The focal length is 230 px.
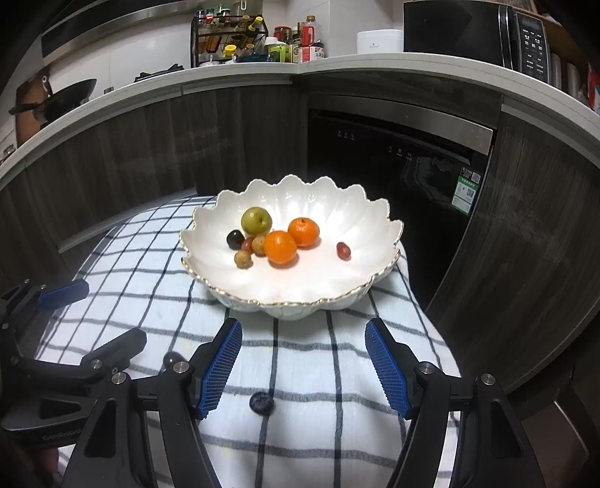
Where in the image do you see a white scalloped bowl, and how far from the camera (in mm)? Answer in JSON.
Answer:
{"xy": [300, 293], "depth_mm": 270}

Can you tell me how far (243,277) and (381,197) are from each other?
1.397 ft

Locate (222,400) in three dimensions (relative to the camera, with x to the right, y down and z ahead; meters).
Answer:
(-0.074, 0.130, 0.175)

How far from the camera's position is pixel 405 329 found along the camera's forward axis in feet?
0.746

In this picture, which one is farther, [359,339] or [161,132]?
[161,132]

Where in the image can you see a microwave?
[476,33]

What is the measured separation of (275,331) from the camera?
23.9 cm

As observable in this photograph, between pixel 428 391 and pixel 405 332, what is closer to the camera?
pixel 428 391

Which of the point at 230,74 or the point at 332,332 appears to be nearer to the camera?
the point at 332,332

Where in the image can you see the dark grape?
[171,358]

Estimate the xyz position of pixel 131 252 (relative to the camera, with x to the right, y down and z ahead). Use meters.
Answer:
(-0.312, -0.011, 0.336)

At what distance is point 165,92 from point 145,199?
0.344 metres

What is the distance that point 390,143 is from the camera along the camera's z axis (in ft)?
1.504

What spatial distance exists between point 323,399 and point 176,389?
0.155 m

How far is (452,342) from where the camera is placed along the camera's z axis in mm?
464

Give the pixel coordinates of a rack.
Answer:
(228,38)

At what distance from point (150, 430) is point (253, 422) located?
0.350 ft

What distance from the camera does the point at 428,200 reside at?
0.431 metres

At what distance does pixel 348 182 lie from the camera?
649 millimetres

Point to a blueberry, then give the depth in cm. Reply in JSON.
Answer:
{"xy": [262, 402], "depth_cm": 16.6}

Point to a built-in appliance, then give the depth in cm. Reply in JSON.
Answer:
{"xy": [394, 158], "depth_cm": 46.9}

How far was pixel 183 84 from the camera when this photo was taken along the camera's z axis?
453mm

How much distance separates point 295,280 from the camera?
0.289 m
